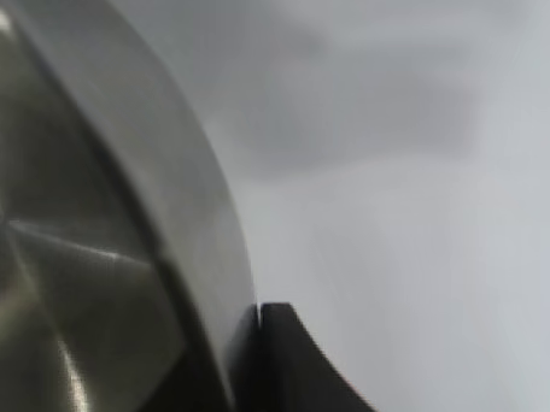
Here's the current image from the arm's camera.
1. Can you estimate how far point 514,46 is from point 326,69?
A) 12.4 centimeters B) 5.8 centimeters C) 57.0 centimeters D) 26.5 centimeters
B)
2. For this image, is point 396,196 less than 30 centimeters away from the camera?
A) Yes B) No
A)
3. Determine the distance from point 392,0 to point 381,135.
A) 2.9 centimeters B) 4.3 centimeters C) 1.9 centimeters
B)
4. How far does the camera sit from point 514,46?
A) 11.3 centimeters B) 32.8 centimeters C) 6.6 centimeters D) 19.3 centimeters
D)
